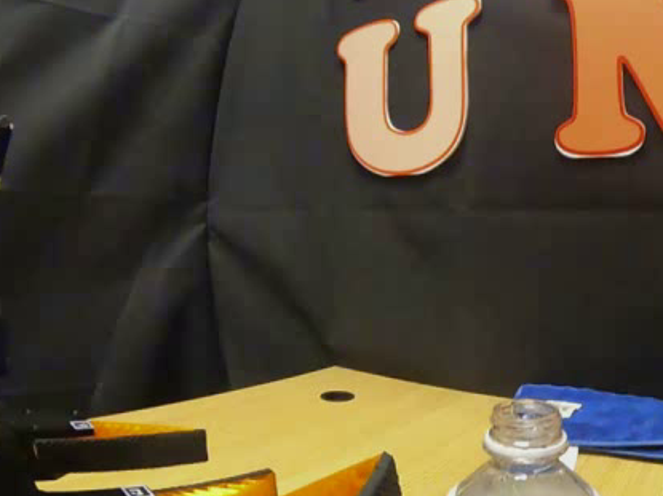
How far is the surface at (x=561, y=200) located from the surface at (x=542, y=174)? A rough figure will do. roughly 47 millimeters
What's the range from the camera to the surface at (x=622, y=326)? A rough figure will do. It's roughly 547 millimeters from the lens.
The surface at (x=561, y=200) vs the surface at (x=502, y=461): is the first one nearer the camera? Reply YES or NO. NO
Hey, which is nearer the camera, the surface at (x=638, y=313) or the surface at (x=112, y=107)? The surface at (x=638, y=313).
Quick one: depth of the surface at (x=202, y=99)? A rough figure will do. The depth is 1129 millimeters.
